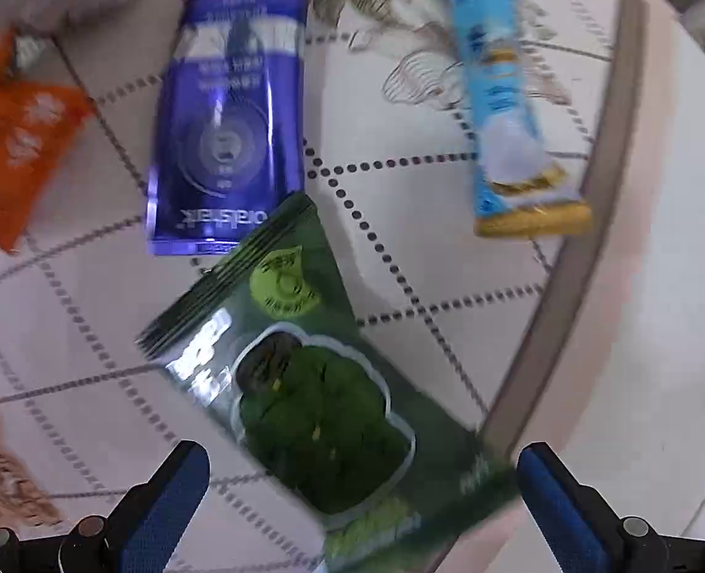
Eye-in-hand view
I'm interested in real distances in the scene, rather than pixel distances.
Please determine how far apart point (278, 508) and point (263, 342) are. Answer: 0.095 meters
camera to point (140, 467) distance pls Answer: 0.155 meters
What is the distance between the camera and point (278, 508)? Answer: 0.167 meters
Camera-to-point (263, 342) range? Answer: 0.140 meters
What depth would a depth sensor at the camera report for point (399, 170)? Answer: 0.153 meters
